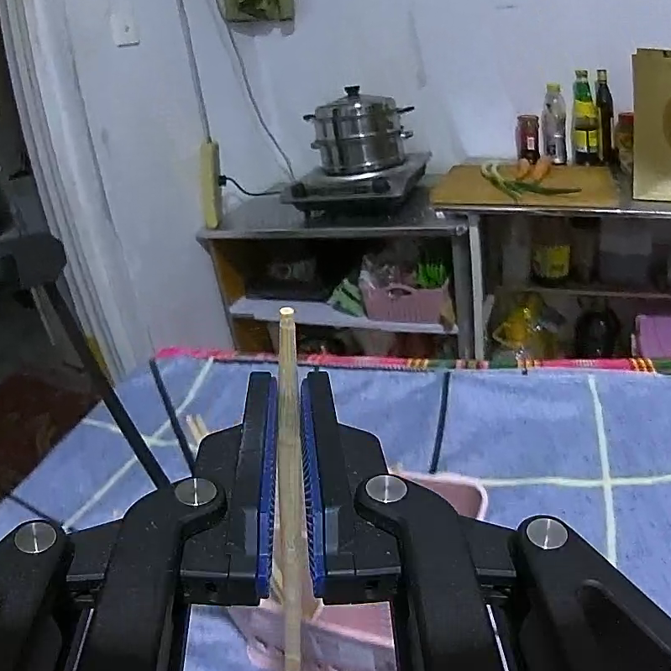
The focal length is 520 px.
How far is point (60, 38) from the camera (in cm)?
106.9
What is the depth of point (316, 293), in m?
1.474
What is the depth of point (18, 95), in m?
1.180
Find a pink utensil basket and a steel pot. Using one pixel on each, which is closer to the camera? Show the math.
Pink utensil basket: at (344, 641), depth ≈ 21.5 cm
Steel pot: at (359, 128), depth ≈ 129.2 cm
Depths: 21.5 < 129.2
Answer: pink utensil basket
